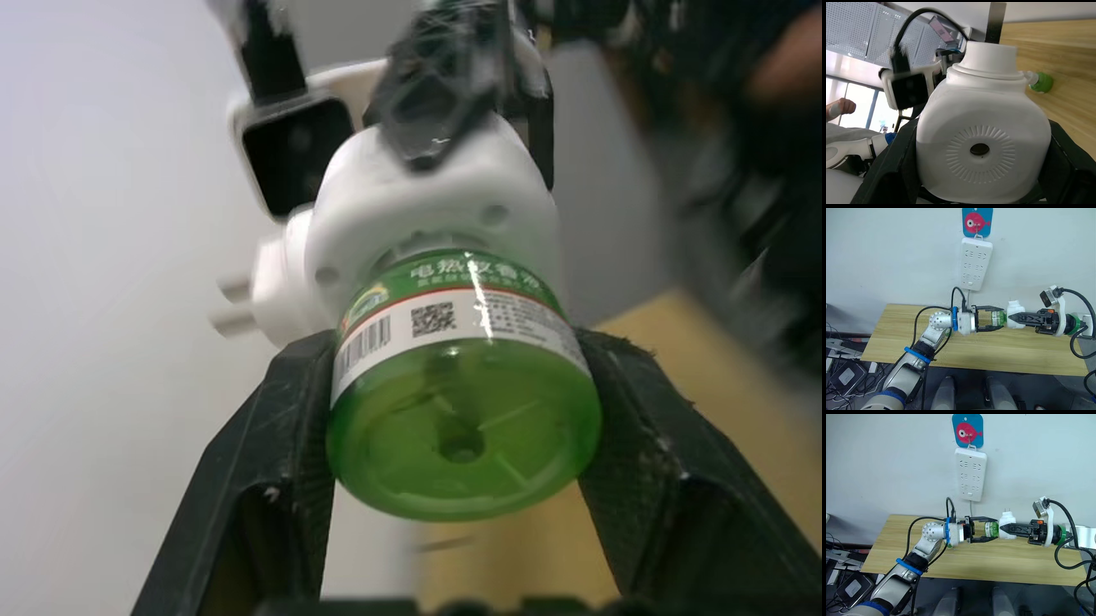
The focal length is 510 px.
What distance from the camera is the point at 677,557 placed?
6.4 cm

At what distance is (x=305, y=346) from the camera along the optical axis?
0.275 feet

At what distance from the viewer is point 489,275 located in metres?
0.076

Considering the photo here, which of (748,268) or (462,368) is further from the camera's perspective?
(748,268)

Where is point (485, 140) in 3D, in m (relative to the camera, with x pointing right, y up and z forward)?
(0.014, 0.032, 0.098)

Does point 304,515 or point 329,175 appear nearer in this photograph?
point 304,515

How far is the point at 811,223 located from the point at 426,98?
1016 millimetres

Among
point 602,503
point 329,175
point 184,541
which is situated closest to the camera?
point 184,541

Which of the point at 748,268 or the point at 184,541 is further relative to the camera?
the point at 748,268

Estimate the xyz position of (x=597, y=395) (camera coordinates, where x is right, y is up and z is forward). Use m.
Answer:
(0.028, -0.013, 0.074)

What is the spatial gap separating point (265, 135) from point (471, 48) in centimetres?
9.2

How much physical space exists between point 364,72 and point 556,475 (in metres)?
0.158

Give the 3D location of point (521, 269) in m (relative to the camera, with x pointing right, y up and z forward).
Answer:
(0.018, 0.006, 0.081)

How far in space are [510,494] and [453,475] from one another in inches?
0.46

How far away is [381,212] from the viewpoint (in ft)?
0.303

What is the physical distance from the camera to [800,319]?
895mm

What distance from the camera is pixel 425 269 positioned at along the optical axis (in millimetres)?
77

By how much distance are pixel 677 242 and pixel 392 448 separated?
992mm

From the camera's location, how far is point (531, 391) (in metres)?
0.069

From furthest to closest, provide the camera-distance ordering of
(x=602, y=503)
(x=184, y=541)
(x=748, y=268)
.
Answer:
(x=748, y=268) → (x=602, y=503) → (x=184, y=541)

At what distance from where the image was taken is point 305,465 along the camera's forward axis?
0.213ft

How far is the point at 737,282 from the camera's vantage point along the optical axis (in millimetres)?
937

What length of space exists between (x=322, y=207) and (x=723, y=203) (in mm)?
1025
